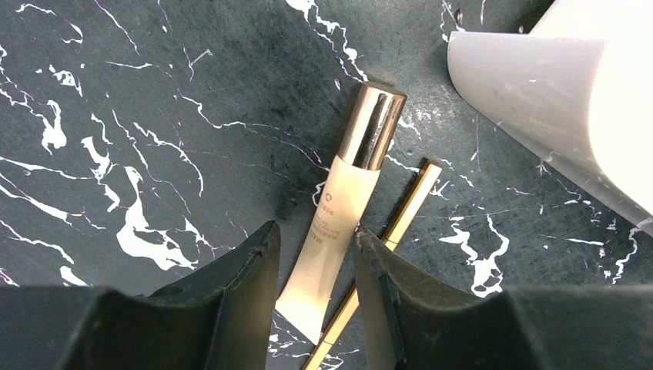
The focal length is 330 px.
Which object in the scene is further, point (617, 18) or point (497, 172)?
point (497, 172)

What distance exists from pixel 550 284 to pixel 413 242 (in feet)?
0.255

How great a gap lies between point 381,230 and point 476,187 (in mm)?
46

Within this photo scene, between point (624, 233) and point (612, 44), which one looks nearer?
point (612, 44)

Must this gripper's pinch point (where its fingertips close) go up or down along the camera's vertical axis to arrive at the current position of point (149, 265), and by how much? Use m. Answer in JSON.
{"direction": "down", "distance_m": 0.022}

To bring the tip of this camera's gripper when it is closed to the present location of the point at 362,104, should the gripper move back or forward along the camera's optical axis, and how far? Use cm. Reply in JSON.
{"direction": "back", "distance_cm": 2.8}

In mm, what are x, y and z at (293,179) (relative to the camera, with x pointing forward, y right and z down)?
(145, -12, -4)

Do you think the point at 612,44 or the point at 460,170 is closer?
the point at 612,44

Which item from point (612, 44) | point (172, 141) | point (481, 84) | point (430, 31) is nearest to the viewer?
point (612, 44)

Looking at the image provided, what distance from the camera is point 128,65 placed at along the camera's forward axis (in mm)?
125

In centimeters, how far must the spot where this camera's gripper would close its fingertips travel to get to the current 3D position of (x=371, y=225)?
2.7

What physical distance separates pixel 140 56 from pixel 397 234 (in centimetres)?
12.6

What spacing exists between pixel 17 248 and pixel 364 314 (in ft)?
0.577

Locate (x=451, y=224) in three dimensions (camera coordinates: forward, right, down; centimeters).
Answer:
(15.4, 6.1, 1.7)

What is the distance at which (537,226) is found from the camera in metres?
0.153

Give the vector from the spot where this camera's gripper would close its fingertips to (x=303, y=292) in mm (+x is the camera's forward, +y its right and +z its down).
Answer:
(8, -6, 31)

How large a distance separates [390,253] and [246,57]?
0.285ft

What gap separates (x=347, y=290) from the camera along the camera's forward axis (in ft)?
0.566

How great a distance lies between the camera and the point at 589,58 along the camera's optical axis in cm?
5.5

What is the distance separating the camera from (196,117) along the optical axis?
0.134 metres

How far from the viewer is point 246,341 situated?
3.13 inches

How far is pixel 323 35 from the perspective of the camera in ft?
0.391

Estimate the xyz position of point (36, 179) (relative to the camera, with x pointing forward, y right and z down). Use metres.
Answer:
(0.147, -0.127, -0.004)

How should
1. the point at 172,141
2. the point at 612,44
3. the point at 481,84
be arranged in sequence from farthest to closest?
1. the point at 172,141
2. the point at 481,84
3. the point at 612,44

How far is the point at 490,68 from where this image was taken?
0.287 ft

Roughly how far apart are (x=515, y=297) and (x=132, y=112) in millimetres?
144

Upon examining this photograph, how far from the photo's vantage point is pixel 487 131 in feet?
0.439
